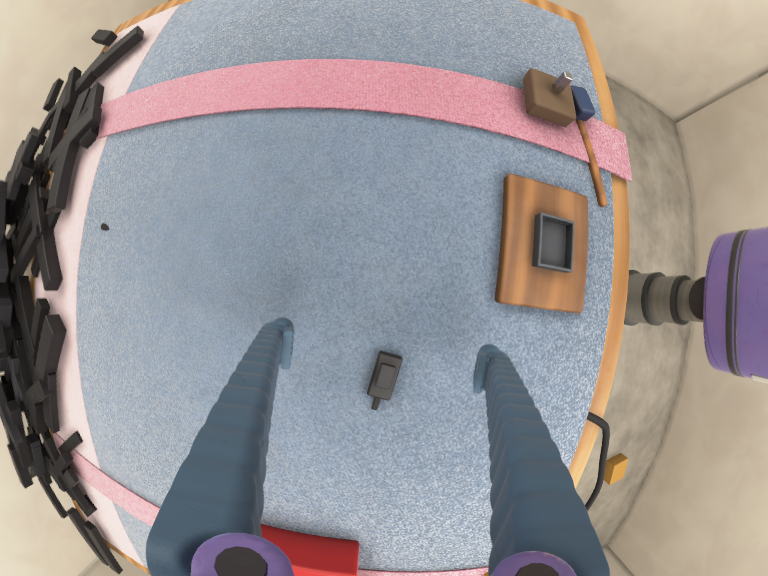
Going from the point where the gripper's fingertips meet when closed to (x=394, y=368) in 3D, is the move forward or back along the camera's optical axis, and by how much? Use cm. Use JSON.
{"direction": "forward", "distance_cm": 3.3}

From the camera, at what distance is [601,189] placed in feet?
1.107

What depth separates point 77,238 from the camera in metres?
0.339

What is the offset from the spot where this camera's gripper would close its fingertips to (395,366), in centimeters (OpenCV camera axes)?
(1.3, 2.3, 3.9)

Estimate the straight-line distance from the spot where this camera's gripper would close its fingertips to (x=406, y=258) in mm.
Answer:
120

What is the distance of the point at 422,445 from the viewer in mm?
348

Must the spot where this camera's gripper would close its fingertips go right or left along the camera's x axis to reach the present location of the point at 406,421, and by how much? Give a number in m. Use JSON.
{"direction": "right", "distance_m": 0.028}

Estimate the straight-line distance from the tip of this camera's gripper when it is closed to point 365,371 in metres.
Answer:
0.066

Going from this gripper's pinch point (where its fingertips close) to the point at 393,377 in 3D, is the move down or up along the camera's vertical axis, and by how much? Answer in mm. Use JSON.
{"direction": "down", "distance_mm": 38}

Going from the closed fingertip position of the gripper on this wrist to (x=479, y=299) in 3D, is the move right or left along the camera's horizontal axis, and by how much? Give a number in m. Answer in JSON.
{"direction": "right", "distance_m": 0.118}

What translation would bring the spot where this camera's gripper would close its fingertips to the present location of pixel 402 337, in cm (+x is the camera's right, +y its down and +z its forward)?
(2.2, -0.9, 5.2)

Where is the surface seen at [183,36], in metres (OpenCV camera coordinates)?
(-0.427, -0.536, 0.341)

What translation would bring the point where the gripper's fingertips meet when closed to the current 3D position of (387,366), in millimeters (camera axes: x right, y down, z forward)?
(3, 22, 33)

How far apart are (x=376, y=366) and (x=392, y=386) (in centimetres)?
3.2

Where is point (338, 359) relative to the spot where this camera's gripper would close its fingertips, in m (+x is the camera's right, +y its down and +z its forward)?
(-0.057, 0.019, 0.051)

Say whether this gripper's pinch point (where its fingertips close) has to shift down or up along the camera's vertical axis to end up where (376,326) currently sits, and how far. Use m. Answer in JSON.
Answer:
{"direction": "up", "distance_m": 0.023}

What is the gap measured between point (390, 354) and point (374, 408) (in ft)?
0.243

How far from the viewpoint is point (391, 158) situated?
1.135 feet

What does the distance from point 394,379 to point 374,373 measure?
25mm

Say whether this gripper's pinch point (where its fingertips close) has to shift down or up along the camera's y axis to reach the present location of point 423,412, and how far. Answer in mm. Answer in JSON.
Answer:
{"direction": "down", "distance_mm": 91}
